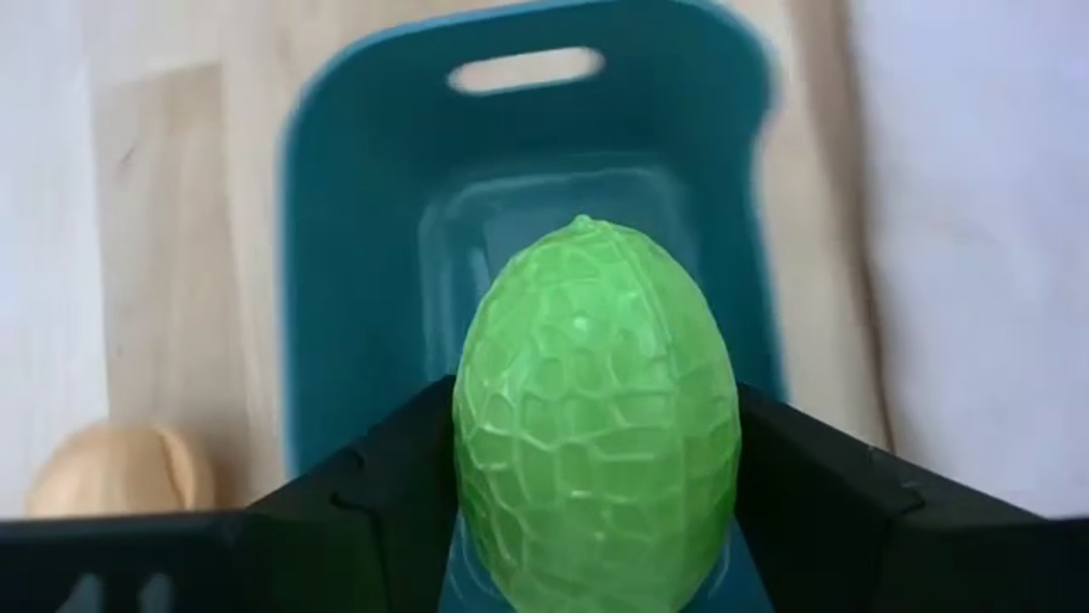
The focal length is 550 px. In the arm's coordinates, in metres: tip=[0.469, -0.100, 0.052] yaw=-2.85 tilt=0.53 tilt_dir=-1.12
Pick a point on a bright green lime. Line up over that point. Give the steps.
Bright green lime: at (594, 418)
Going straight down, the gripper lands at: (600, 407)
Gap right in the picture ≈ -0.001 m
Gap up in the picture ≈ -0.002 m
Picture right, in the arm's axes = (cos(yaw), sin(yaw)) = (cos(-2.85), sin(-2.85)) = (-0.958, -0.287)
Picture up, in the arm's axes = (-sin(yaw), cos(yaw)) = (0.287, -0.958)
Move = gap right × picture right + gap up × picture up = -0.001 × (-0.958, -0.287) + (-0.002) × (0.287, -0.958) = (0.000, 0.002) m
Target = tip + move = (0.469, -0.100) + (0.000, 0.002) = (0.469, -0.098) m
Length of the move = √(0.000² + 0.002²) = 0.002 m
Lined up before moving (within 0.02 m)? 0.002 < 0.02, so yes
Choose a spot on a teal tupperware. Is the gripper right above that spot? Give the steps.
Teal tupperware: at (349, 222)
Going straight down, the gripper lands at: (600, 407)
Gap right in the picture ≈ -0.058 m
Gap up in the picture ≈ 0.043 m
Picture right, in the arm's axes = (cos(yaw), sin(yaw)) = (cos(-2.85), sin(-2.85)) = (-0.958, -0.287)
Picture up, in the arm's axes = (-sin(yaw), cos(yaw)) = (0.287, -0.958)
Move = gap right × picture right + gap up × picture up = -0.058 × (-0.958, -0.287) + 0.043 × (0.287, -0.958) = (0.068, -0.025) m
Target = tip + move = (0.469, -0.100) + (0.068, -0.025) = (0.537, -0.125) m
Length of the move = √(0.068² + (-0.025)²) = 0.072 m
Lined up (within 0.02 m)? 0.072 ≥ 0.02, so no
